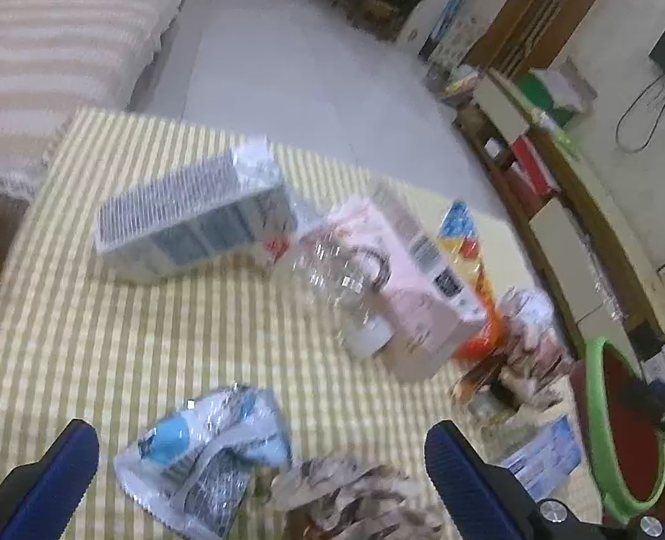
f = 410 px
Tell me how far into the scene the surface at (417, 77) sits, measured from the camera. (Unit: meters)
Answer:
Roughly 2.462 meters.
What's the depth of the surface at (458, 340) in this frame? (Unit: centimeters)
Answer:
It's roughly 24.7 centimeters from the lens.
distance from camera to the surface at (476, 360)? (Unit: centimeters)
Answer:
Looks like 32.0 centimeters.
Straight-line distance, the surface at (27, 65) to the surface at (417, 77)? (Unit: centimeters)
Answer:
249.8 centimeters or so.
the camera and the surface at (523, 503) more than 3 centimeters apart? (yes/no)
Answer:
yes
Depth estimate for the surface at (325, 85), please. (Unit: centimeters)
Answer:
About 167.2 centimeters.
